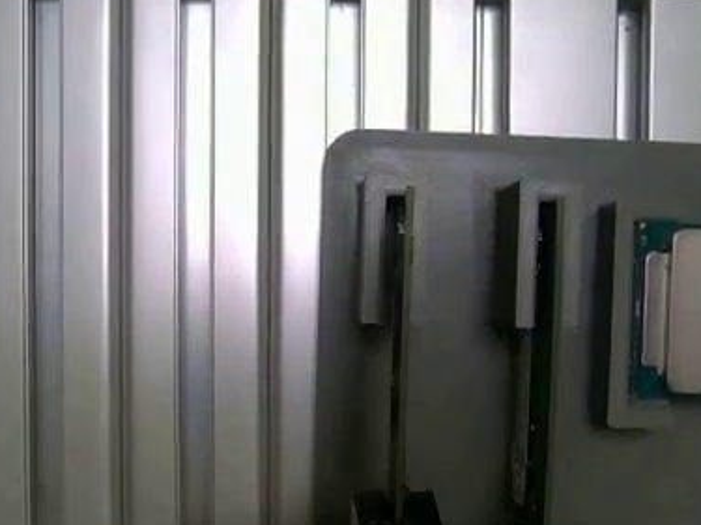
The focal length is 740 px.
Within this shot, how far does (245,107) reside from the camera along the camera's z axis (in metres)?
0.201

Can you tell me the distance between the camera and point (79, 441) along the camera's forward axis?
195 millimetres

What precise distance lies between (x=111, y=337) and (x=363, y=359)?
0.224 ft

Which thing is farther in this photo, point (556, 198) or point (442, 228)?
point (442, 228)

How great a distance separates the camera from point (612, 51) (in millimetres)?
207

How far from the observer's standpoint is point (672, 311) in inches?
7.28

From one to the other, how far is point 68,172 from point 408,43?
9.8cm

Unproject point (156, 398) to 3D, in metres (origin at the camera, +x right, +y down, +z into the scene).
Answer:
(-0.053, 0.037, 0.197)

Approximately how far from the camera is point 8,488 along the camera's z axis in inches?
7.61

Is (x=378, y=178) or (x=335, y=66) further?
(x=335, y=66)

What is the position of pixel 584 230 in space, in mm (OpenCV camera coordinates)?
(62, -8, 196)

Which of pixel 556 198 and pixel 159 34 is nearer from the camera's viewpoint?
pixel 556 198

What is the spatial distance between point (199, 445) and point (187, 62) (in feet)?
0.344

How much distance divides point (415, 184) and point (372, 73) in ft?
0.110

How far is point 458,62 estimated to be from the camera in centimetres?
20.5

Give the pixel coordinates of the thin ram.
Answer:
(397,352)

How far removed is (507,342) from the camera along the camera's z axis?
196mm

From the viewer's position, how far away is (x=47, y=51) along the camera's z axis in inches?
7.92
